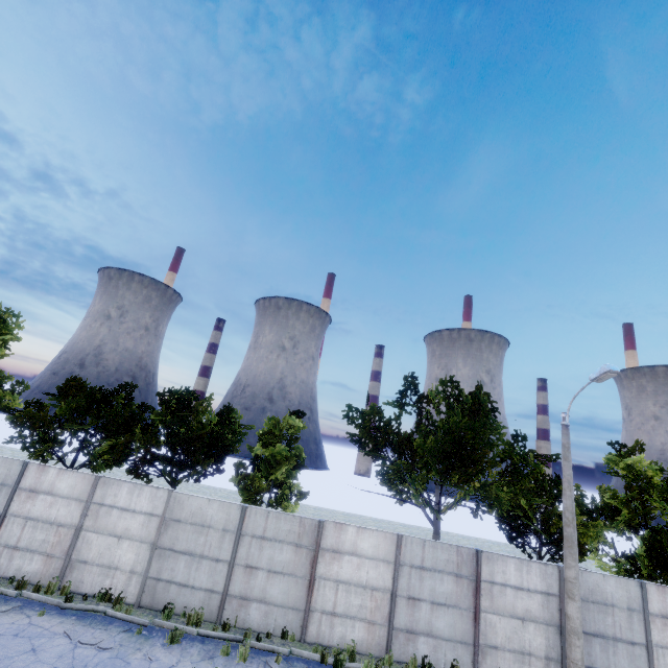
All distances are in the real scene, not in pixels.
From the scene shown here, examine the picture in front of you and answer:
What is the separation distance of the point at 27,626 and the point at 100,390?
9566 mm

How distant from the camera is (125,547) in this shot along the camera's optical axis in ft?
39.5

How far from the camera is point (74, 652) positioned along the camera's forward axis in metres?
8.92

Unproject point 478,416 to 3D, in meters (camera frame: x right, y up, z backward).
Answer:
(6.98, -4.01, -16.12)

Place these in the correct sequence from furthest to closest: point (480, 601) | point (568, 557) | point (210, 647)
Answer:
1. point (480, 601)
2. point (568, 557)
3. point (210, 647)

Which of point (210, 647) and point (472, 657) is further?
point (472, 657)

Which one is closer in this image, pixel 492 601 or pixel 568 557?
pixel 568 557

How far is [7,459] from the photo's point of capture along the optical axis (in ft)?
42.4

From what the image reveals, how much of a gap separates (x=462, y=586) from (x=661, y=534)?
29.8 ft

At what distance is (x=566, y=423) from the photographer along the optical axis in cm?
1227

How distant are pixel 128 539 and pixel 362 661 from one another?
29.7ft

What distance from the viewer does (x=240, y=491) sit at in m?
17.1

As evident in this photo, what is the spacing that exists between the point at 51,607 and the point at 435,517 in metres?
14.9

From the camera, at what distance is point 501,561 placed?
12.0m

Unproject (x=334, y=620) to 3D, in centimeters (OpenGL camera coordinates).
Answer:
(2, -982, -1145)

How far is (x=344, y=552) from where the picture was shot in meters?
12.1

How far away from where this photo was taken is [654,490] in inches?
573

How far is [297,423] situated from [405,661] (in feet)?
33.6

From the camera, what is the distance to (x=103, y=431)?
16.7 m

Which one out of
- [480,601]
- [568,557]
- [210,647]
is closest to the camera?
[210,647]

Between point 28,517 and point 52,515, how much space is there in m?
0.87

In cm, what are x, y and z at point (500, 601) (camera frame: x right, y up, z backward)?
(581, -934, -1165)

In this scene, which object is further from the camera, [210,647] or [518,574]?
[518,574]
